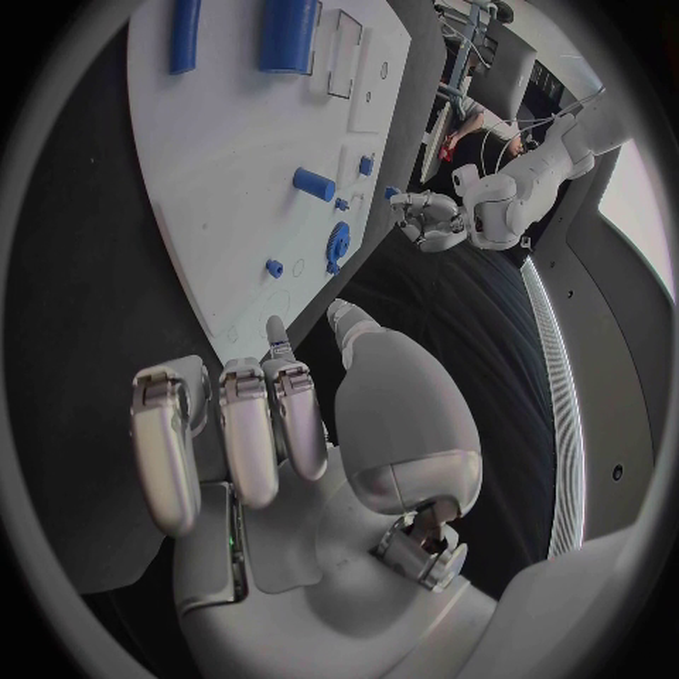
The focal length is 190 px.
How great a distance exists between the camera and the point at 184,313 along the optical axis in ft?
0.431

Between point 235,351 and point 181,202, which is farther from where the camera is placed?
point 235,351

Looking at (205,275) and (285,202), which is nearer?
(205,275)

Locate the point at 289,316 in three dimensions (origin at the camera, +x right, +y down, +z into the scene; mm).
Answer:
(-68, -28, 285)

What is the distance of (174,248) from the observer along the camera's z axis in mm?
86

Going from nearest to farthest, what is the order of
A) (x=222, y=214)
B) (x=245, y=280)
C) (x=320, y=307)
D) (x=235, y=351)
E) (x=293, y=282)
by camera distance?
(x=222, y=214)
(x=245, y=280)
(x=235, y=351)
(x=293, y=282)
(x=320, y=307)

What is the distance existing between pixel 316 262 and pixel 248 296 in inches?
5.55

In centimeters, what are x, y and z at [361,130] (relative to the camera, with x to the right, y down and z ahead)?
(3.7, -22.6, 19.9)

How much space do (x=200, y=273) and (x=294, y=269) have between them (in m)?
0.140

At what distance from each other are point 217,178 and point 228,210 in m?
0.020

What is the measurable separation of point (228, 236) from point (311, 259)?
159mm

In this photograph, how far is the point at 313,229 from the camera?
0.230 meters

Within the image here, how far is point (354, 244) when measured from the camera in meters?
0.388

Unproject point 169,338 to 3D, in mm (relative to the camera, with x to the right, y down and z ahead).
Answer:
(-137, 0, 124)

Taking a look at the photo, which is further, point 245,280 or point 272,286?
point 272,286

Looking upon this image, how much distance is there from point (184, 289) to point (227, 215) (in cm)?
5.2

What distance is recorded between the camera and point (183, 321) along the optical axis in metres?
0.133

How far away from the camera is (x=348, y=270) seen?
46.8cm

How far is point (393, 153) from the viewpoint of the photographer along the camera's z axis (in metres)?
0.368

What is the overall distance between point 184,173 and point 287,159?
8.8 cm

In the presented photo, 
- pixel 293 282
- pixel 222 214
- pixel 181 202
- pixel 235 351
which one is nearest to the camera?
pixel 181 202

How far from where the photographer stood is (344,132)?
0.180 meters

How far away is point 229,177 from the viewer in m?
0.098
